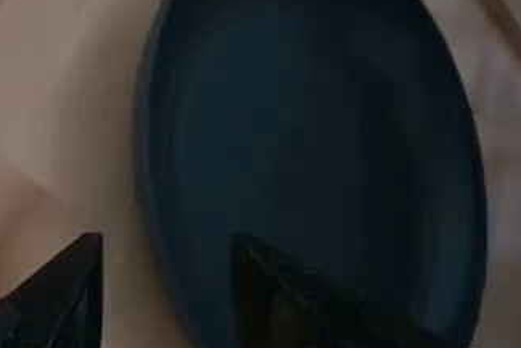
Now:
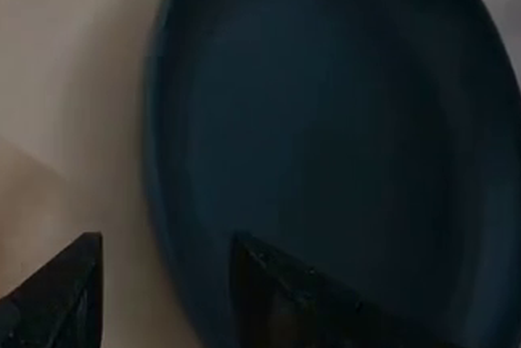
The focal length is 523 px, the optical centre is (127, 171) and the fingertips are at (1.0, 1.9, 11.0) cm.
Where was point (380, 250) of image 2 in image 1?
[349, 252]
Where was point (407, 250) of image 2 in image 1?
[373, 250]
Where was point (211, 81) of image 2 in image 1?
[194, 100]
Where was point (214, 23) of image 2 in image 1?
[197, 47]
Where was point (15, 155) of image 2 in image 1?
[14, 176]
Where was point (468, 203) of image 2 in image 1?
[426, 204]
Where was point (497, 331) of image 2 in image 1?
[456, 321]
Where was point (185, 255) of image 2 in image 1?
[176, 264]
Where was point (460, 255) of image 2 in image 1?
[420, 251]
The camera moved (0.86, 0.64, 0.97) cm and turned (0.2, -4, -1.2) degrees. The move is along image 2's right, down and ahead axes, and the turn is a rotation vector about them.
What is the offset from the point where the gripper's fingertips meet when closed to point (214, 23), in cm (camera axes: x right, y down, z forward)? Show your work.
Same point in image 1: (197, 47)
Lens distortion: small
Without the rotation = (197, 47) rotated by (-0.2, 4, 1.2) degrees = (237, 49)
Shift in y = 49 − 23 = 26 px
Pixels from centre = 49 − 171 = -122 px
Depth = (focal length × move down − pixels from centre × move ahead) / shift = (523 × 0.64 − (-122) × 0.97) / 26 = (334.72 − (-118.34)) / 26 = 453.06 / 26 = 17.4 cm
Right of the camera = (x − centre x) × depth / focal length = (214 − 127) × 17.4 / 523 = 2.9 cm
Down from the camera = (y − centre y) × depth / focal length = (23 − 171) × 17.4 / 523 = -4.9 cm
From the fingertips = (right, down, depth) − fingertips = (2.9, -4.9, 17.4) − (1.0, 1.9, 11.0) = (1.9, -6.8, 6.4) cm
Between the fingers? no
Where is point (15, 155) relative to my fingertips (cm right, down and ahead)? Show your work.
Same point in image 1: (14, 176)
Lens distortion: small
Without the rotation = (14, 176) rotated by (-0.2, 4, 1.2) degrees = (52, 176)
Shift in x = 52 − 15 = 37 px
Pixels from centre = 52 − 127 = -75 px
Depth = (focal length × move right − pixels from centre × move ahead) / shift = (523 × 0.86 − (-75) × 0.97) / 37 = (449.78 − (-72.75)) / 37 = 522.53 / 37 = 14.1 cm
Right of the camera = (x − centre x) × depth / focal length = (15 − 127) × 14.1 / 523 = -3.0 cm
Down from the camera = (y − centre y) × depth / focal length = (155 − 171) × 14.1 / 523 = -0.4 cm
From the fingertips = (right, down, depth) − fingertips = (-3.0, -0.4, 14.1) − (1.0, 1.9, 11.0) = (-4.0, -2.3, 3.1) cm
Between the fingers? no
